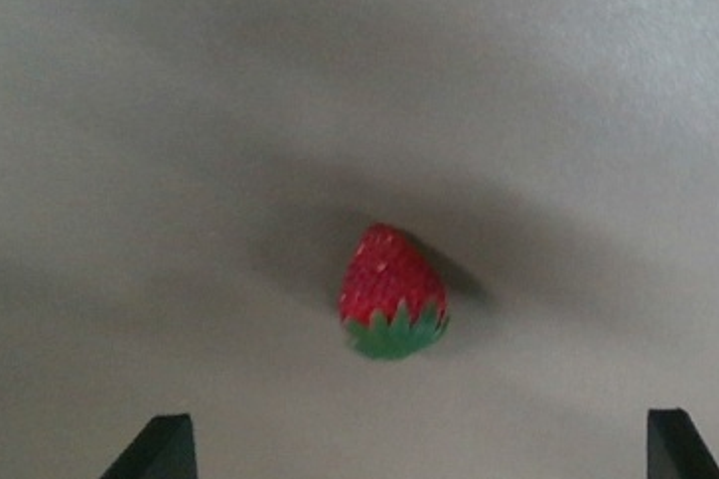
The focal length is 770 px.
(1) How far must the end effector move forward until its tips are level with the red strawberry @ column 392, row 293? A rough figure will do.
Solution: The approach depth from the fingertips to the red strawberry @ column 392, row 293 is about 4cm.
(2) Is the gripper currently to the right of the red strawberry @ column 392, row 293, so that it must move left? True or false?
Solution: true
